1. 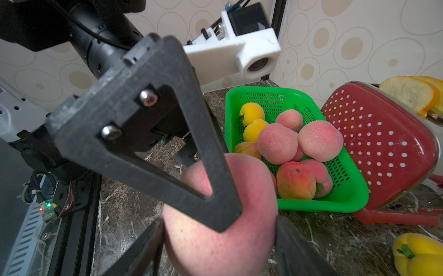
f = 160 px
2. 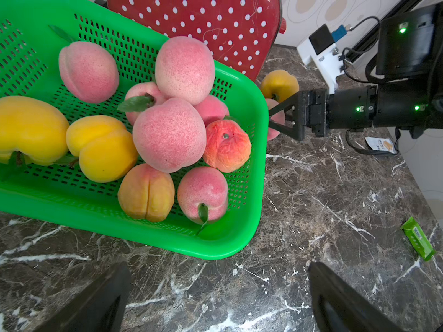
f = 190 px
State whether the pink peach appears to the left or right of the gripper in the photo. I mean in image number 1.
right
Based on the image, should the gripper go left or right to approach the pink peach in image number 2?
left
